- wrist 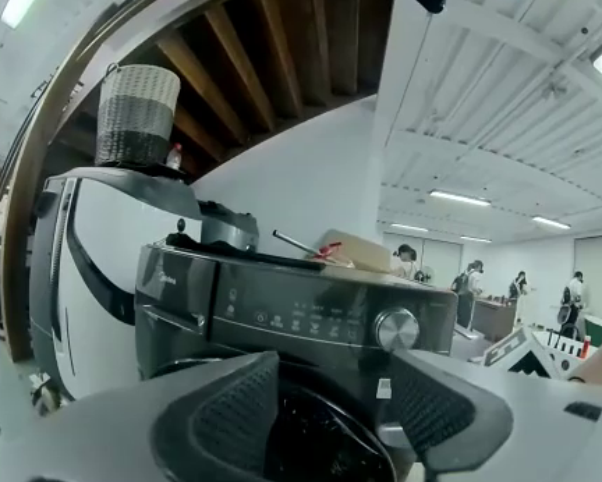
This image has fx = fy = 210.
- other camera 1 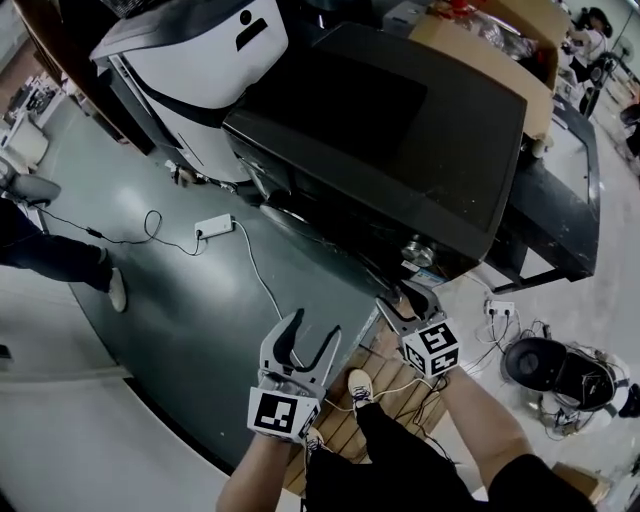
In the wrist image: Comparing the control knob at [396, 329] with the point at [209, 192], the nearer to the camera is the control knob at [396, 329].
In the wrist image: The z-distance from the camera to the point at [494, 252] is 4.92 meters.
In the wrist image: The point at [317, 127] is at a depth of 1.80 meters.
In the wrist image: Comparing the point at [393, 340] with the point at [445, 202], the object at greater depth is the point at [445, 202].
